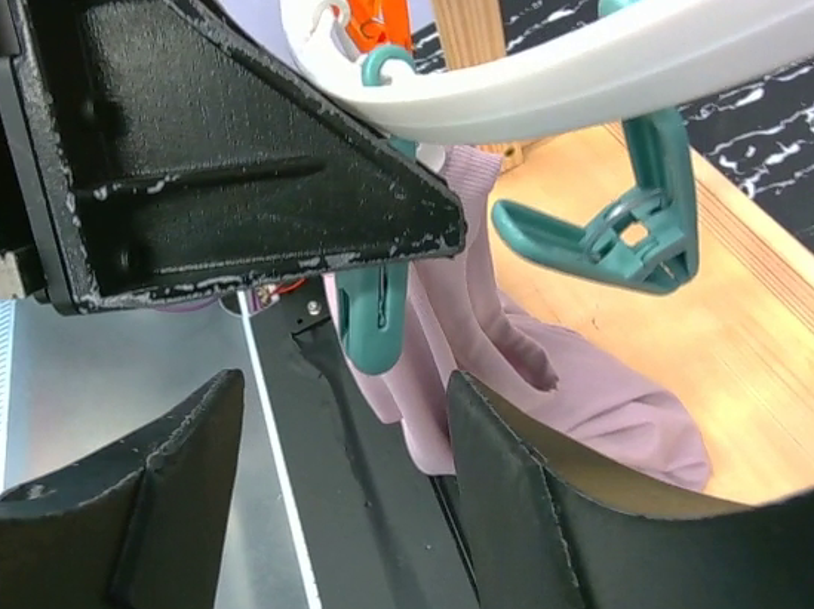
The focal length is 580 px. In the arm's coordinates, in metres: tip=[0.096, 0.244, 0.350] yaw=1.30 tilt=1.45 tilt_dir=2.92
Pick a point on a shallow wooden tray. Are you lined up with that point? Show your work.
Shallow wooden tray: at (733, 343)
Where the gripper would land, going straight down: (344, 381)
Error right in the picture ~ 0.172 m
Error up in the picture ~ 0.141 m
Picture right, in the arm's axes = (cos(yaw), sin(yaw)) = (cos(1.30), sin(1.30)) = (0.267, 0.964)
Picture up, in the arm's axes = (-sin(yaw), cos(yaw)) = (-0.964, 0.267)
Move = error right * picture right + error up * picture up = 0.172 * (0.267, 0.964) + 0.141 * (-0.964, 0.267) = (-0.090, 0.203) m
New position = tip + move = (0.096, 0.244) + (-0.090, 0.203) = (0.006, 0.447) m
Length of the move = sqrt((-0.090)**2 + 0.203**2) = 0.222 m
Lined up (within 0.02 m)? 0.222 >= 0.02, so no
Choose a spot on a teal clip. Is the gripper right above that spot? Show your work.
Teal clip: at (653, 265)
Where the gripper would land, going straight down: (344, 381)
Error right in the picture ~ 0.073 m
Error up in the picture ~ 0.002 m
Picture right, in the arm's axes = (cos(yaw), sin(yaw)) = (cos(1.30), sin(1.30)) = (0.267, 0.964)
Picture up, in the arm's axes = (-sin(yaw), cos(yaw)) = (-0.964, 0.267)
Move = error right * picture right + error up * picture up = 0.073 * (0.267, 0.964) + 0.002 * (-0.964, 0.267) = (0.018, 0.071) m
New position = tip + move = (0.096, 0.244) + (0.018, 0.071) = (0.114, 0.315) m
Length of the move = sqrt(0.018**2 + 0.071**2) = 0.073 m
Lined up (within 0.02 m)? 0.073 >= 0.02, so no
